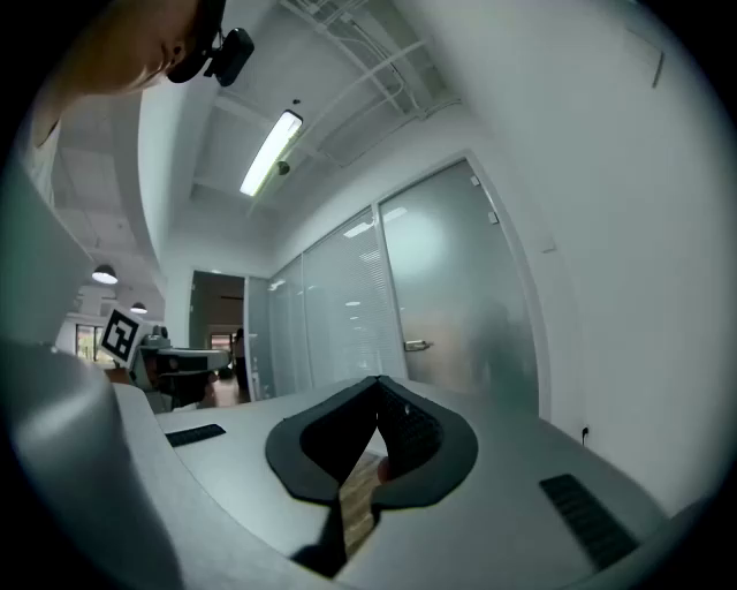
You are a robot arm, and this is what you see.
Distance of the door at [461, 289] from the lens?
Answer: about 1.073 m
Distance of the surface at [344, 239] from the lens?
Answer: about 1.778 m
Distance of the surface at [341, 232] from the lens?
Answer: about 1.824 m
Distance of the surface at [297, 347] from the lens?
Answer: about 2.071 m
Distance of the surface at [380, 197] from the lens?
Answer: about 1.506 m
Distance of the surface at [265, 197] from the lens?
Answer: about 2.575 m
